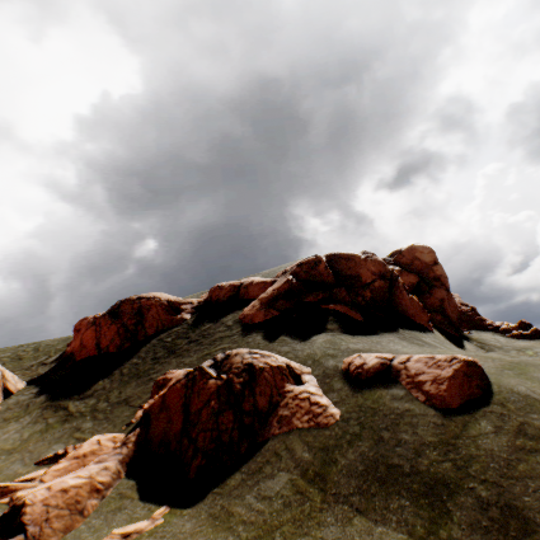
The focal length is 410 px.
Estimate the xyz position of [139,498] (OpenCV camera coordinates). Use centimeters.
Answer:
(-357, 639, 1272)

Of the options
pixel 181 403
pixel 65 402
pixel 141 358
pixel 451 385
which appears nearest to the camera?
pixel 451 385

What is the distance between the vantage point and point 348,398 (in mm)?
14400

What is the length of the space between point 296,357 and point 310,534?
8060 mm

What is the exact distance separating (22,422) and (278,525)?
14.7 metres

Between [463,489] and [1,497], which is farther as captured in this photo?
[1,497]

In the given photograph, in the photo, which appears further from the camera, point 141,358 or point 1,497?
point 141,358

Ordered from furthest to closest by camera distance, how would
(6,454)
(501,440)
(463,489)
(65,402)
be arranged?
(65,402) > (6,454) > (501,440) > (463,489)

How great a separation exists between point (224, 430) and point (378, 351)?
7246 mm

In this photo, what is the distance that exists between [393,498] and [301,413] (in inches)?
172

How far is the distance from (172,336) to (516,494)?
19.2 m

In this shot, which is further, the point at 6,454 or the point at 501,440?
the point at 6,454

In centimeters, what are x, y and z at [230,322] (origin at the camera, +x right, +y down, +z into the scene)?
(-207, 291, 2379)

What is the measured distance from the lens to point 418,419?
12.5m

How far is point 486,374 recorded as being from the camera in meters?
13.6

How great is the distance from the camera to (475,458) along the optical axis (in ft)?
34.8

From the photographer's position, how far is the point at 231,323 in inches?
927

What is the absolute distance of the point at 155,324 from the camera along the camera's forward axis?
26.8m

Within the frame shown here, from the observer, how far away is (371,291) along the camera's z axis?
23.8 m

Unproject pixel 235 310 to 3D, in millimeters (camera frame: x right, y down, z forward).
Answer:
(-1896, 2410, 25155)

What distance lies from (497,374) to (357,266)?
37.3ft

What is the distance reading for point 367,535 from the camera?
380 inches

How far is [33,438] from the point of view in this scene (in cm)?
1821
